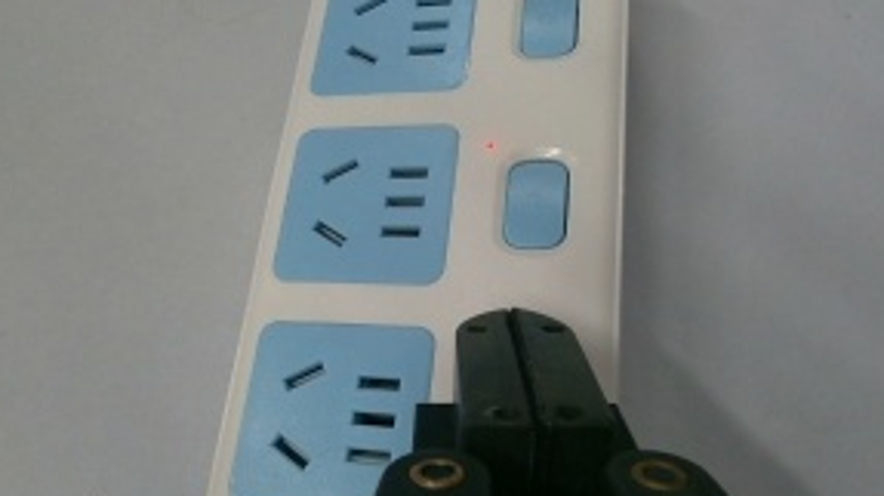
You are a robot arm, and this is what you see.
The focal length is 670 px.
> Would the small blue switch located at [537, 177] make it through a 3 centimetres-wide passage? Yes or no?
Yes.
